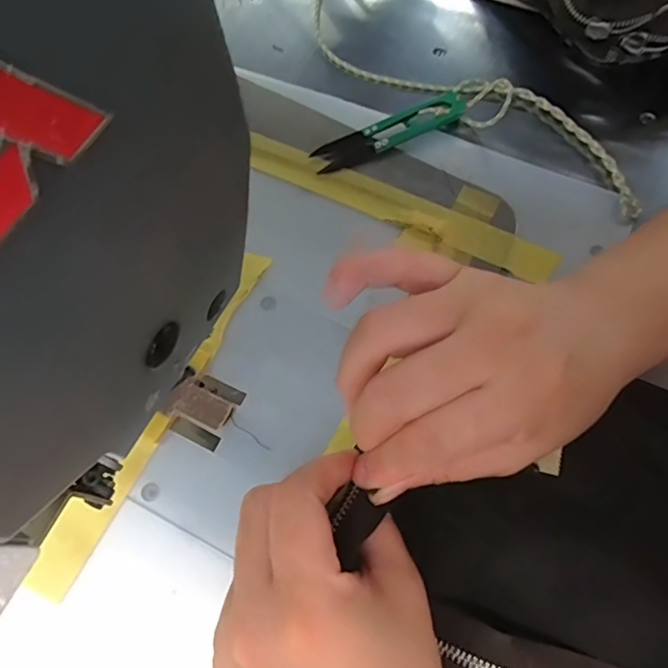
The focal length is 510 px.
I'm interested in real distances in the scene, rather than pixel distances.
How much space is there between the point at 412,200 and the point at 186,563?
238 millimetres

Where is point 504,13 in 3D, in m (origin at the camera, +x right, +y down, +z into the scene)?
(0.131, -0.246, 0.393)

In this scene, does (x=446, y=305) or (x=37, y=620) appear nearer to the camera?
(x=446, y=305)

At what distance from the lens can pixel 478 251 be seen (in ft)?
0.993

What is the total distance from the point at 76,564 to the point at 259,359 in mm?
131

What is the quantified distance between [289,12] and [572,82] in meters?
0.218

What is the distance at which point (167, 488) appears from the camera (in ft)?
0.842

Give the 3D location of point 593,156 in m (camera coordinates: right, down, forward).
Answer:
(0.167, -0.114, 0.330)

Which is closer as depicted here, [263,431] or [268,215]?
[263,431]

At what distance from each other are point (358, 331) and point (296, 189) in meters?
0.179

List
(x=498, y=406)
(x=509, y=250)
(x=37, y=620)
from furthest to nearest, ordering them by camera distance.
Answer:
(x=509, y=250), (x=37, y=620), (x=498, y=406)

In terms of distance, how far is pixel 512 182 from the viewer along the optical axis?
0.320 metres

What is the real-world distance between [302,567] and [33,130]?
135mm

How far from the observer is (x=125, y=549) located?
247 mm

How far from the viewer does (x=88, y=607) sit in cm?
23.7

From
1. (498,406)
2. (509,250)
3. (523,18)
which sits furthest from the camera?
(523,18)

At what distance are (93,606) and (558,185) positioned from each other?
34.4cm

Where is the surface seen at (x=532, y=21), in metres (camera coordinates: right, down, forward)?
(0.149, -0.235, 0.385)

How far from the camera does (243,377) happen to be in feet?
0.913

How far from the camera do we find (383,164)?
330 millimetres

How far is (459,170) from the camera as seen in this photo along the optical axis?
0.326m

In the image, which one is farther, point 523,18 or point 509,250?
point 523,18

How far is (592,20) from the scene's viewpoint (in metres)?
0.311
